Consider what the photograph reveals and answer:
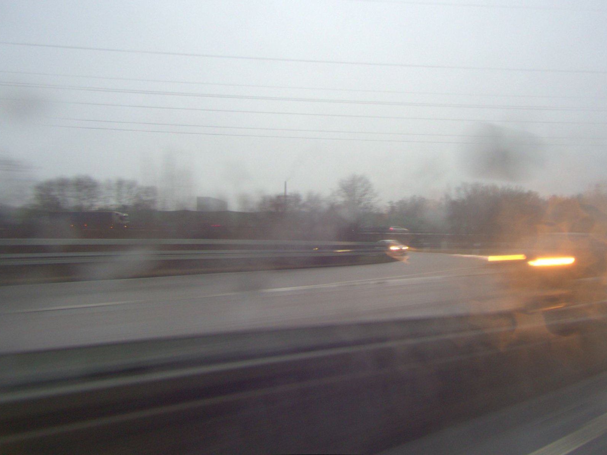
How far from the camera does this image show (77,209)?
15.3 meters

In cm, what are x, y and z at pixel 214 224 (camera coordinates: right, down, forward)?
(-463, -15, 1970)

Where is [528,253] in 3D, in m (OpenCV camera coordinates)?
(6.91, 0.75, 11.17)

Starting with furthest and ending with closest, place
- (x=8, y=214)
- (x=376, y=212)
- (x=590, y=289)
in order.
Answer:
1. (x=376, y=212)
2. (x=8, y=214)
3. (x=590, y=289)

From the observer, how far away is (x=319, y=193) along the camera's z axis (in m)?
25.8

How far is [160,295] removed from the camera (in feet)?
26.8

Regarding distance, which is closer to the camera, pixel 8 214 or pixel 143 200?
pixel 8 214

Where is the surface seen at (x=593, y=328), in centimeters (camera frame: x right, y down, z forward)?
(390, 131, 485)

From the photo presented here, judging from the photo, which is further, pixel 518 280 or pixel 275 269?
pixel 275 269

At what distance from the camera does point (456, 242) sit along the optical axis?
2098 inches

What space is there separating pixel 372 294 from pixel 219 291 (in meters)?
3.39

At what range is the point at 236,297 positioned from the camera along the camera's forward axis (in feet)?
25.3

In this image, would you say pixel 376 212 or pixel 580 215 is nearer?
pixel 376 212

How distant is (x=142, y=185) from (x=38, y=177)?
13.1 m

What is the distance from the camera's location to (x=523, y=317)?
16.0 feet

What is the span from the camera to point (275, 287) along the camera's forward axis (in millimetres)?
9210

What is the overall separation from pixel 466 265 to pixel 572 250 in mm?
4690

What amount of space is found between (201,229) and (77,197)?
19.1 feet

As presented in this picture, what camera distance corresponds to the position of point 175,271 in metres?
12.8

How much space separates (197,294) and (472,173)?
6.22 metres

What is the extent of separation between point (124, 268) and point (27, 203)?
631 cm

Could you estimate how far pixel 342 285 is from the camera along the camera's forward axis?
9410 millimetres

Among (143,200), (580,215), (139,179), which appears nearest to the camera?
(139,179)
